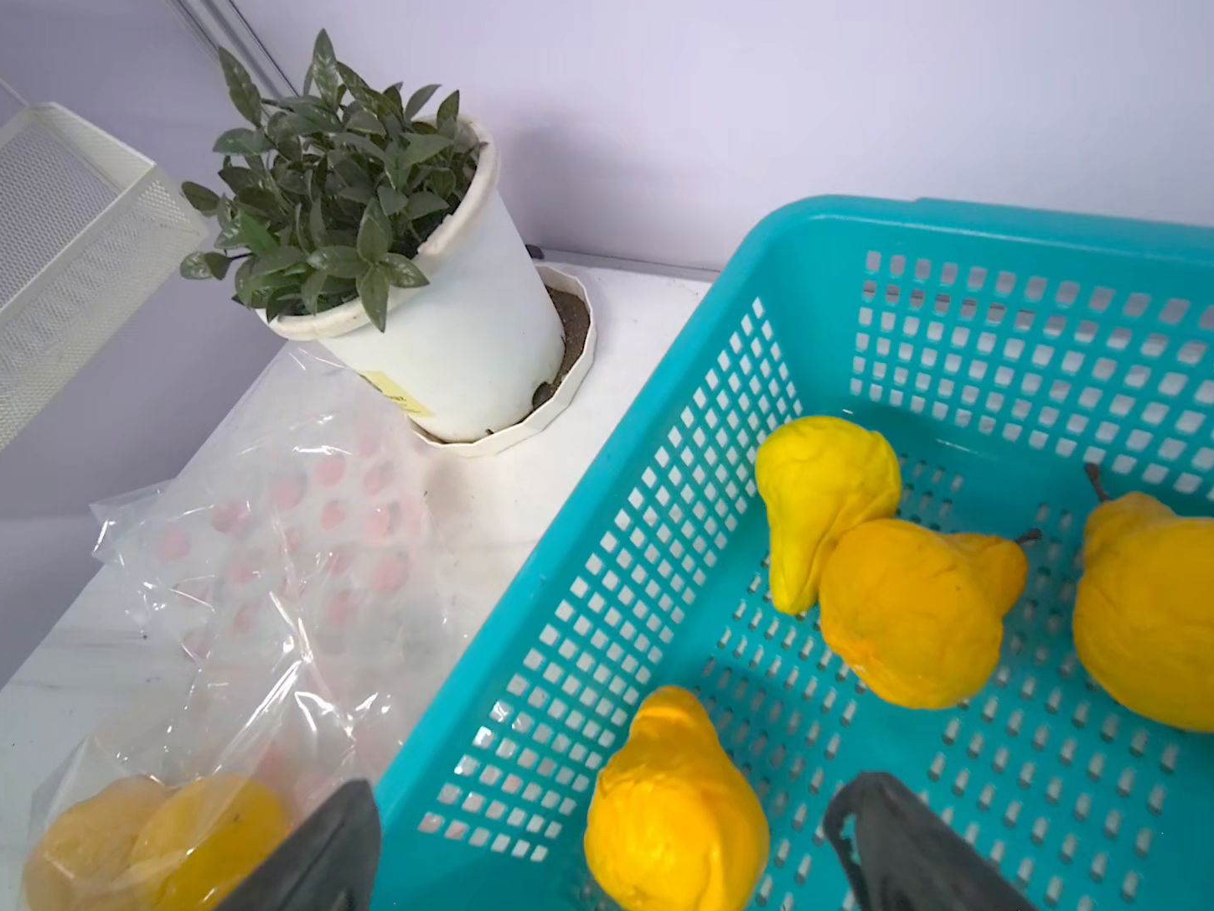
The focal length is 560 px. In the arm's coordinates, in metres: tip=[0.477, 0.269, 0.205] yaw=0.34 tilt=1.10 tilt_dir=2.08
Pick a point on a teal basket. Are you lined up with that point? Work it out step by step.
Teal basket: at (1036, 344)
Going straight down, the gripper lands at: (727, 857)
Offset right in the image ~ 0.150 m
Offset up in the image ~ 0.169 m
Image right, in the arm's axes = (cos(yaw), sin(yaw)) = (cos(0.34), sin(0.34)) = (0.943, 0.333)
Image up, in the arm's axes = (-sin(yaw), cos(yaw)) = (-0.333, 0.943)
Move = offset right * image right + offset up * image up = 0.150 * (0.943, 0.333) + 0.169 * (-0.333, 0.943) = (0.085, 0.209) m
Target = tip + move = (0.477, 0.269) + (0.085, 0.209) = (0.562, 0.478) m
Length of the move = sqrt(0.085**2 + 0.209**2) = 0.226 m
Lined up (within 0.02 m)? 0.226 >= 0.02, so no
